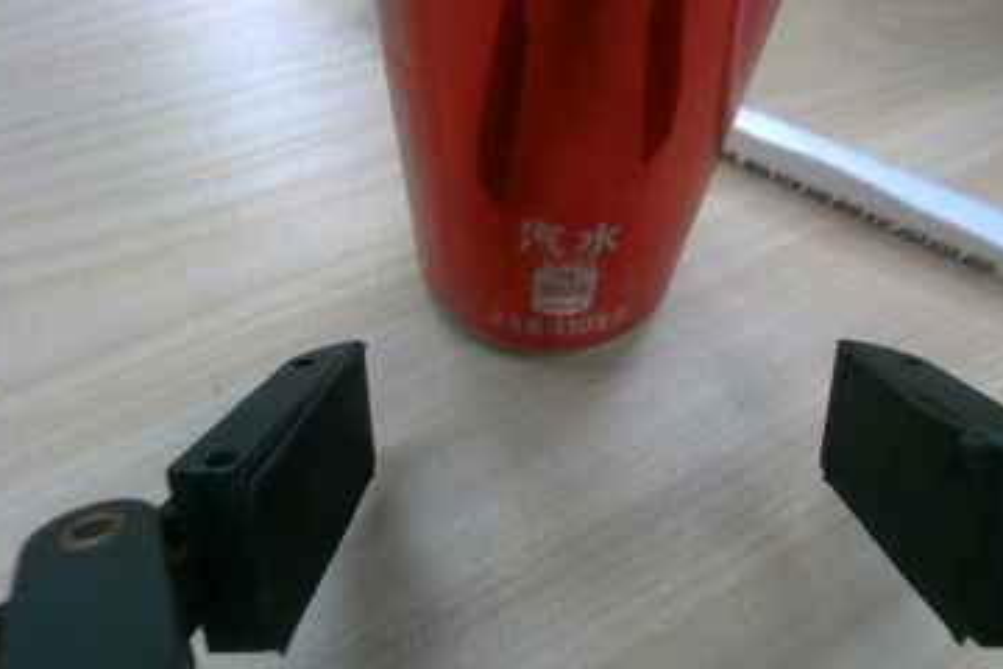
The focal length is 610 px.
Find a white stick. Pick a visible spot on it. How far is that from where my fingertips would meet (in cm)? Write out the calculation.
Where the fingertips would meet: at (606, 375), depth ≈ 11.4 cm
White stick: at (973, 232), depth ≈ 14.0 cm
Forward = object depth − fingertip depth = 14.0 − 11.4 = 2.6 cm
Right of the fingertips ≈ 8.8 cm
Down from the fingertips ≈ -3.1 cm
Straight-line distance = √(forward² + right² + down²) = √(2.6² + 8.8² + (-3.1)²) = 9.7 cm
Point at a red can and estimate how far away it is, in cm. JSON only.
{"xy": [564, 98], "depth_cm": 7.5}
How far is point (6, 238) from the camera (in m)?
0.134
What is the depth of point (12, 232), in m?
0.134
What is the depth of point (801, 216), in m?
0.155
